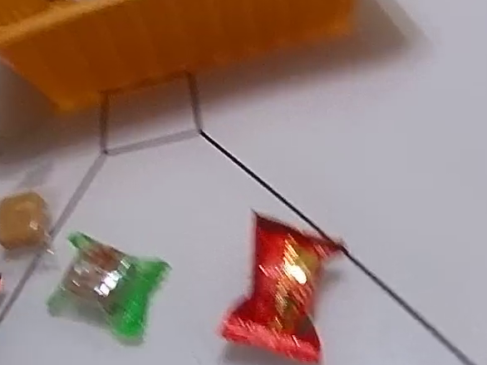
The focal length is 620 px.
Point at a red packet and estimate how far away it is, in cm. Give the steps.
Location: (280, 292)
Endpoints: (268, 351), (303, 231)
Apparent size = √((303 − 268)² + (351 − 231)²) = 125 px
Real size ≈ 4.1 cm
Depth = focal length × real size ÷ apparent size = 620 × 4.1 ÷ 125 = 20.3 cm
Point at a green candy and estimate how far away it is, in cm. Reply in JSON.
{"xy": [108, 285], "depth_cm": 21.8}
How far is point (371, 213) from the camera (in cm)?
22.9
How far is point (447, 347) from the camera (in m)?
0.192
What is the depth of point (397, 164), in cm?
24.0
